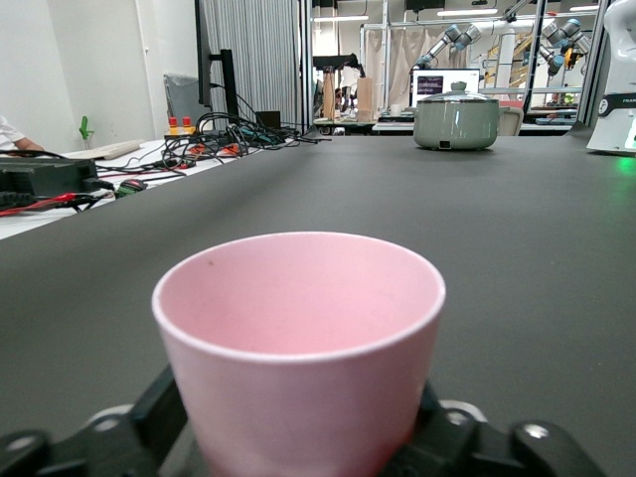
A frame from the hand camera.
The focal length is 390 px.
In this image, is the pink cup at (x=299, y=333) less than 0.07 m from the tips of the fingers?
Yes
